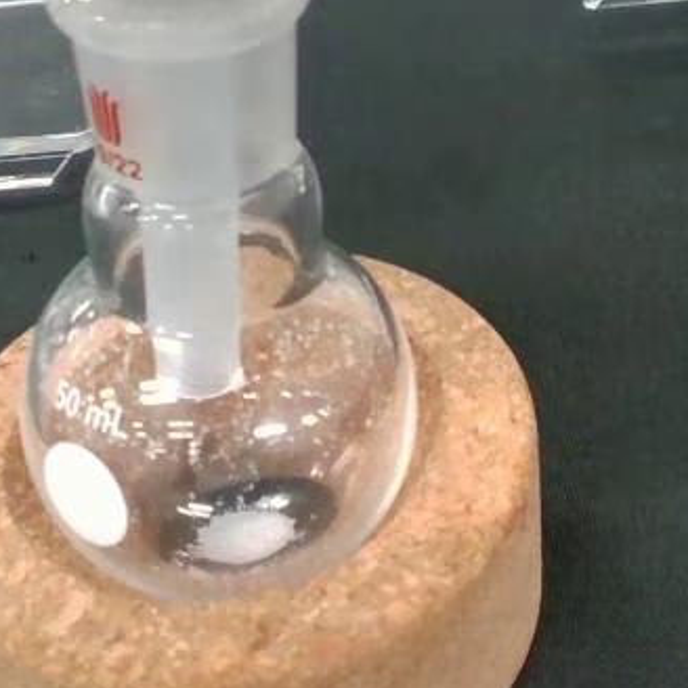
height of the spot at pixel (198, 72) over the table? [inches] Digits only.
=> 3.4
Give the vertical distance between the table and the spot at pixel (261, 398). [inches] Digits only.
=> 1.8
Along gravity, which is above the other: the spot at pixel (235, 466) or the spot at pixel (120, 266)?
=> spot at pixel (120, 266)
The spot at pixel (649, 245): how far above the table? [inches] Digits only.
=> 0.0
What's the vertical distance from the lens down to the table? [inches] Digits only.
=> 5.6
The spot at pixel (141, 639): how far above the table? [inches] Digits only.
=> 1.2
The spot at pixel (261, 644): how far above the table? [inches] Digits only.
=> 1.2
